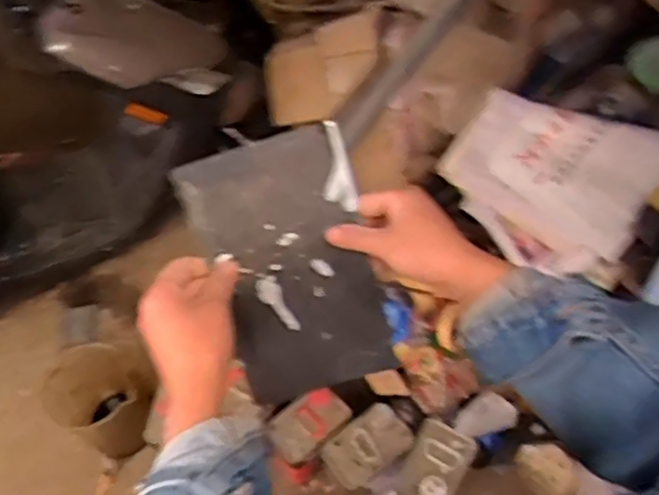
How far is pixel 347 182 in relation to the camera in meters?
0.573

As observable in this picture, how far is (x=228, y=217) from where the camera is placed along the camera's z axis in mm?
573

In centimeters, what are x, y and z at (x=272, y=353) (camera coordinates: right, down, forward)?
(-5.1, 9.4, 60.3)

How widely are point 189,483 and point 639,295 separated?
1.009m

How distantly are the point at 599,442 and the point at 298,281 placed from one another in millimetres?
264

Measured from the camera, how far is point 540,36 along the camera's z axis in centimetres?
164.4

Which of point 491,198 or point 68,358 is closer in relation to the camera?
point 491,198

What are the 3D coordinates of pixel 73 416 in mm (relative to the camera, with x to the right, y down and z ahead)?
(-574, 378, 1493)

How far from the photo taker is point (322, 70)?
1582mm

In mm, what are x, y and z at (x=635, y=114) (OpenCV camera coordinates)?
(585, -254, 1344)

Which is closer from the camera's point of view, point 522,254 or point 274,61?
point 522,254

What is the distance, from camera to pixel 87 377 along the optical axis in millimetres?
1496

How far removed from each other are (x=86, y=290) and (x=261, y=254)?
1428 mm

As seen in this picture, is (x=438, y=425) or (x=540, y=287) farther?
(x=438, y=425)

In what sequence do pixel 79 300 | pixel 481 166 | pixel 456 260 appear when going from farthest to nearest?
pixel 79 300
pixel 481 166
pixel 456 260

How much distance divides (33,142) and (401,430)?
80.75 inches

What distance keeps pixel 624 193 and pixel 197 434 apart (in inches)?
39.86

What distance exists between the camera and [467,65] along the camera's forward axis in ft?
4.754

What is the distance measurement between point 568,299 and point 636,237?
83.7cm

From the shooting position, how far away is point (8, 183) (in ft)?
5.357

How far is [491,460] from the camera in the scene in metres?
1.549

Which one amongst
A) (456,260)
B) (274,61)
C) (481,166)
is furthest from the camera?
(274,61)

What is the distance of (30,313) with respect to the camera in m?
1.856
